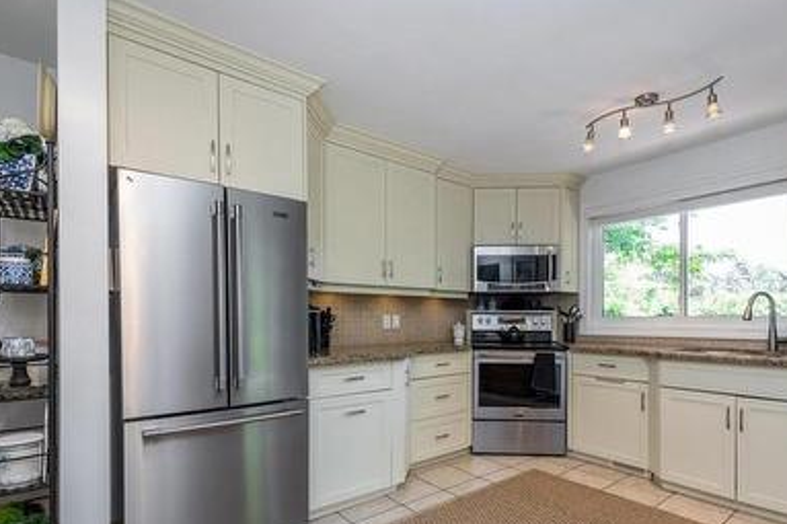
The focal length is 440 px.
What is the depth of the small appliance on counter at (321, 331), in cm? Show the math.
Endpoints: (321, 306), (321, 356)
Actual size ≈ 31.2 cm
Apparent size = 356 − 306 = 50 px
Distance from the camera = focal length × actual size / apparent size = 440 × 31.2 / 50 = 274.6 cm
